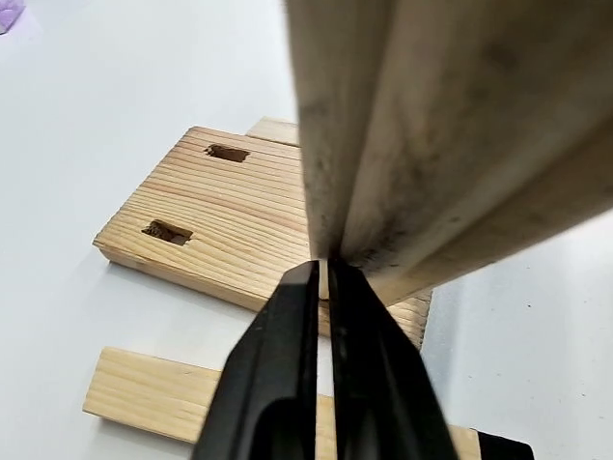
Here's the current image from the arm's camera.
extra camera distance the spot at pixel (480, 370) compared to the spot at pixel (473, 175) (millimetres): 107
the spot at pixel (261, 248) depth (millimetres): 199
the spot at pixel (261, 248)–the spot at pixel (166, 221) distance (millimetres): 73
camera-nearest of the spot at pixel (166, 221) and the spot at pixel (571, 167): spot at pixel (571, 167)
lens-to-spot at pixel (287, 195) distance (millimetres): 226
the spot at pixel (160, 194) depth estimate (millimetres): 228
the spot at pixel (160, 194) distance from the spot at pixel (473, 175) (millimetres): 222
